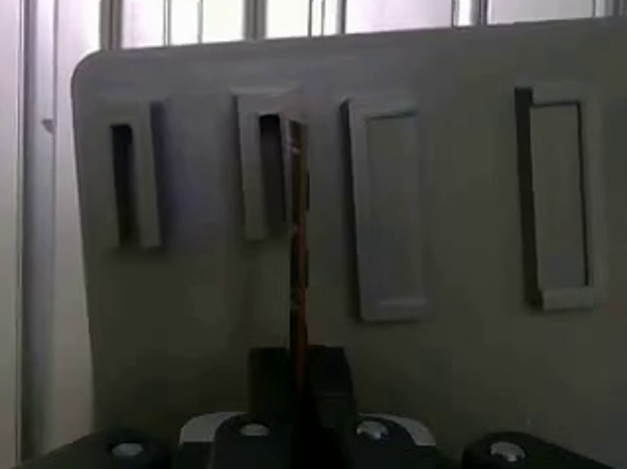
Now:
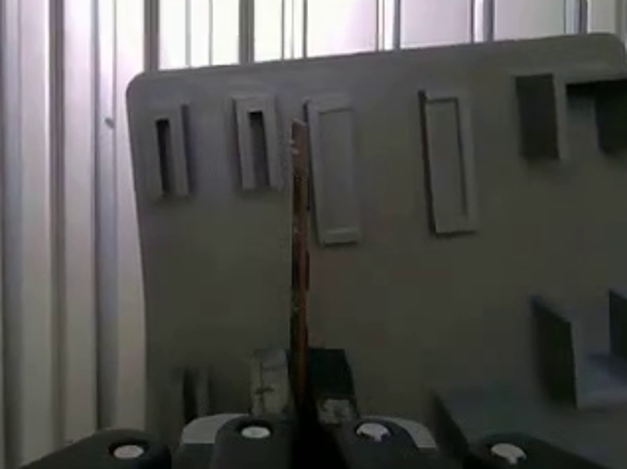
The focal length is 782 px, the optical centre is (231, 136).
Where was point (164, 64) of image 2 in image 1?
[131, 32]
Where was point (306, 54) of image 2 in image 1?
[346, 24]
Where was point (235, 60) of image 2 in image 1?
[238, 30]
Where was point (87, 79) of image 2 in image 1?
[15, 50]
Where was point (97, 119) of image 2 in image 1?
[29, 113]
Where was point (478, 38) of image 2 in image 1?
[604, 7]
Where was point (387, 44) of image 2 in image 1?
[467, 10]
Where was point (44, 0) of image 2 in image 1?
out of view
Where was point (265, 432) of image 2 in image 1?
on the gripper
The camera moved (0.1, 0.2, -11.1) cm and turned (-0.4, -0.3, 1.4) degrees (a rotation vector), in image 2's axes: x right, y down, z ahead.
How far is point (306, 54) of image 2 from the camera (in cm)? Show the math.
In image 1: (346, 24)
Lens distortion: small
Without the rotation = (346, 24) rotated by (0.4, 0.3, -1.4) degrees = (347, 16)
Disparity in x = 347 − 306 = 41 px
Pixels from centre = 347 − 231 = 116 px
Depth = (focal length × move right − pixels from centre × move ahead) / disparity = (782 × 0.1 − 116 × (-11.1)) / 41 = (78.2 − (-1287.6)) / 41 = 1365.8 / 41 = 33.3 cm
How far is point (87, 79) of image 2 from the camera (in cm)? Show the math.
In image 1: (15, 50)
Lens distortion: small
Without the rotation = (15, 50) rotated by (0.4, 0.3, -1.4) degrees = (17, 50)
Disparity in x = 17 − 87 = -70 px
Pixels from centre = 17 − 231 = -214 px
Depth = (focal length × move right − pixels from centre × move ahead) / disparity = (782 × 0.1 − (-214) × (-11.1)) / (-70) = (78.2 − 2375.4) / (-70) = -2297.2 / (-70) = 32.8 cm
